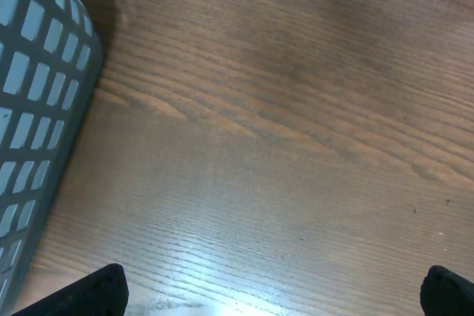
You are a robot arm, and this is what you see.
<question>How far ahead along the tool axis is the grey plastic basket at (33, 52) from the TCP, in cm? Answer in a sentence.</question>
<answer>Moving straight along its axis, the tool tip reaches the level of the grey plastic basket at (33, 52) after 14.6 cm.</answer>
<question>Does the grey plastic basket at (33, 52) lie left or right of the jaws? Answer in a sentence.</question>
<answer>Compared with the jaws, the grey plastic basket at (33, 52) is off to the left.</answer>
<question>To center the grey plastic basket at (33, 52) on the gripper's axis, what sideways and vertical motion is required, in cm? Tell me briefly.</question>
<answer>It's 15.7 cm to the left and 5.5 cm up.</answer>
